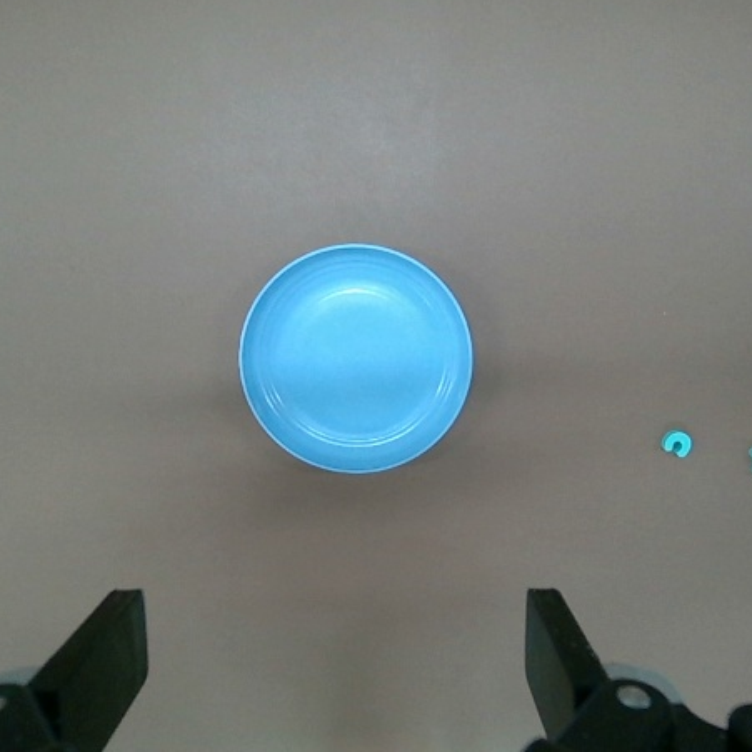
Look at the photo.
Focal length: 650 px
tool tip to the blue plate at 357,350, distance please
Answer in centimeters. Roughly is fine. -> 41
